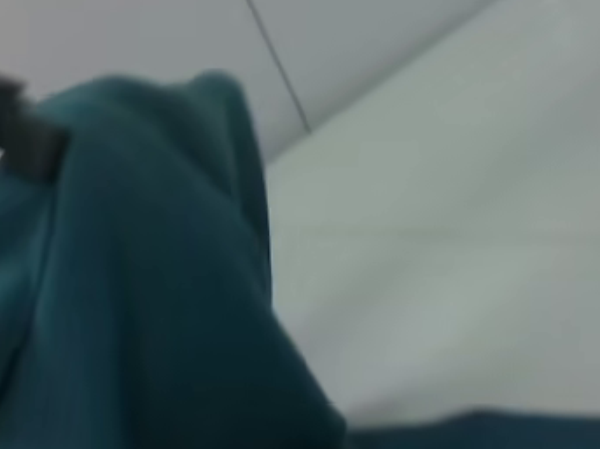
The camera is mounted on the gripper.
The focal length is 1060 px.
Prompt: Quick one: the spot at pixel (242, 28) or the spot at pixel (11, 221), which is farther out from the camera?
Response: The spot at pixel (242, 28) is the more distant one.

Prompt: Quick one: the spot at pixel (548, 201) or the spot at pixel (28, 133), which is farther out from the camera?
Response: The spot at pixel (548, 201) is the more distant one.

Prompt: Quick one: the spot at pixel (105, 238) or the spot at pixel (439, 379), which is farther out from the camera?
Response: The spot at pixel (439, 379) is the more distant one.

Prompt: I want to know how far the spot at pixel (392, 88) is from the camera.
Response: Somewhere near 113.5 cm.

